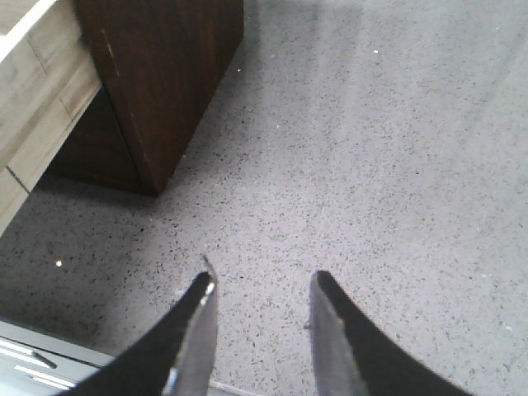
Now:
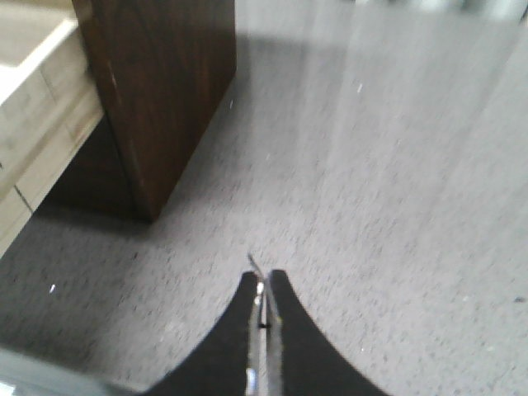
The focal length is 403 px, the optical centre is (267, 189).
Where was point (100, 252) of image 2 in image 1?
[106, 226]
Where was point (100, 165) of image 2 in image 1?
[102, 138]
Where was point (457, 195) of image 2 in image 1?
[478, 167]
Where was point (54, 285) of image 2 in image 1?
[60, 260]
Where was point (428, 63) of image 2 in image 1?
[450, 23]
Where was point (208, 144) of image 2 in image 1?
[215, 114]
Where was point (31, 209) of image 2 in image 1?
[27, 190]
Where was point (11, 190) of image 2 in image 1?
[4, 170]
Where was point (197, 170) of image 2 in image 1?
[204, 141]
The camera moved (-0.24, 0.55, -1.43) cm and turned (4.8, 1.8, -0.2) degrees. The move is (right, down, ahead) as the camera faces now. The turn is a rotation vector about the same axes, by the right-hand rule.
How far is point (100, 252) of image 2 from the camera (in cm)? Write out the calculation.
Match in image 1: (106, 226)
Lens distortion: small
Corrected for the turn = (106, 226) rotated by (-4.8, -1.8, 0.2) degrees = (89, 261)
Parallax in x = 89 - 100 = -11 px
Pixels from centre = 89 - 267 = -178 px
Depth = (focal length × move right - pixels from centre × move ahead) / parallax = (403 × (-0.24) - (-178) × (-1.43)) / (-11) = (-96.72 - 254.54) / (-11) = -351.26 / (-11) = 31.9 cm
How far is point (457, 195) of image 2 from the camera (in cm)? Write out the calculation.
Match in image 1: (478, 167)
Lens distortion: small
Corrected for the turn = (478, 167) rotated by (-4.8, -1.8, 0.2) degrees = (462, 202)
Parallax in y = 202 - 195 = 7 px, too small to triangulate
Depth ≈ 37.4 cm
